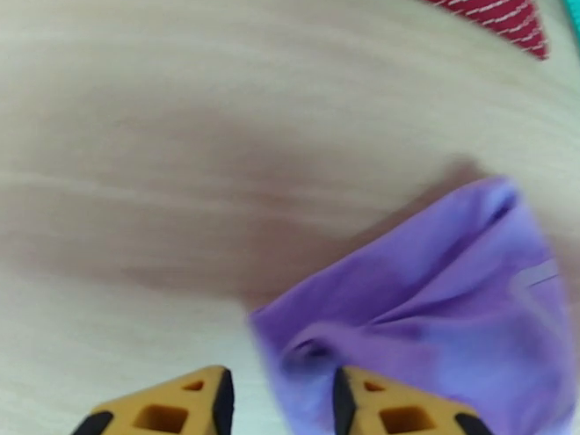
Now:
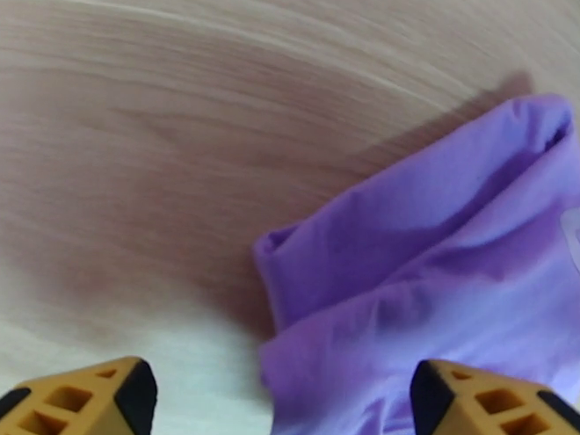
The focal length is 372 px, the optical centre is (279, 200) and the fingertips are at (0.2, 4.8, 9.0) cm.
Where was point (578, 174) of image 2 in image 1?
[529, 237]
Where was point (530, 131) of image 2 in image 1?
[473, 212]
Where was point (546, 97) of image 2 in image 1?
[487, 182]
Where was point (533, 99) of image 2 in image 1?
[475, 186]
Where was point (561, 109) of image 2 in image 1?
[503, 188]
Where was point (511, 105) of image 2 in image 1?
[454, 194]
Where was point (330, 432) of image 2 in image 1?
out of view
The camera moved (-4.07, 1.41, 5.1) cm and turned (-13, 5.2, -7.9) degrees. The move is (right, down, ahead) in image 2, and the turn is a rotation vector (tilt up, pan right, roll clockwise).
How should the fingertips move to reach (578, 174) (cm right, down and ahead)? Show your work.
Same point in image 1: (529, 237)
Lens distortion: too large to triangulate
Depth ≈ 14.4 cm
Right of the camera ≈ 16.0 cm
Down from the camera ≈ -1.4 cm
From the fingertips = (right, down, depth) - fingertips = (16.0, -1.4, 14.4) - (0.2, 4.8, 9.0) = (15.8, -6.2, 5.4) cm
Between the fingers? no
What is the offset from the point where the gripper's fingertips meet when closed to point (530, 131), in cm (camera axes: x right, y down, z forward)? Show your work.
Same point in image 1: (473, 212)
Lens distortion: too large to triangulate
Depth ≈ 14.1 cm
Right of the camera ≈ 11.9 cm
Down from the camera ≈ -3.3 cm
From the fingertips = (right, down, depth) - fingertips = (11.9, -3.3, 14.1) - (0.2, 4.8, 9.0) = (11.7, -8.1, 5.1) cm
Between the fingers? no
